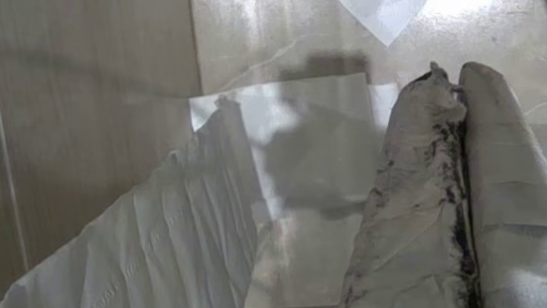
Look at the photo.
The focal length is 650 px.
What's the distance from my viewpoint to the surface at 270,103? Round it. Reply in plain English.
Close to 57 cm.
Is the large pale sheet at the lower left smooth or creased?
Creased
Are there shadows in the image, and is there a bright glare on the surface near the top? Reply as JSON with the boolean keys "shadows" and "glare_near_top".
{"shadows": true, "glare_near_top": true}
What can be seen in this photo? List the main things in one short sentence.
There are white paper-like pieces, a shiny tiled surface, a shadow, and two pale wrapped finger-like shapes with dark marks.
What's the camera depth reading for the floor tiles at 55,6? Round it. Reply in plain English.
Around 35 cm.
At what distance from the camera does the surface at 134,165 appear? Round it. Reply in plain English.
Close to 42 cm.
What's the camera's distance to the surface at 165,122? Round it. Reply in plain English.
It's about 48 cm away.
